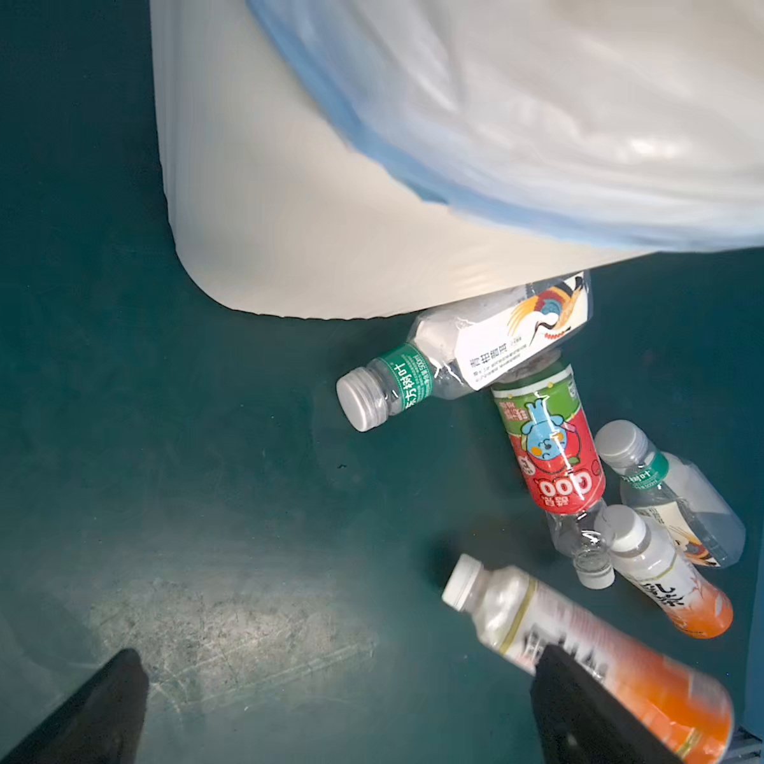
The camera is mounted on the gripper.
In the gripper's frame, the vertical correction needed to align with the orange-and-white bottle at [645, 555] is 212 mm down.
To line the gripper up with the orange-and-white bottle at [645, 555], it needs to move 285 mm to the right.
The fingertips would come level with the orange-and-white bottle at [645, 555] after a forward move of 232 mm.
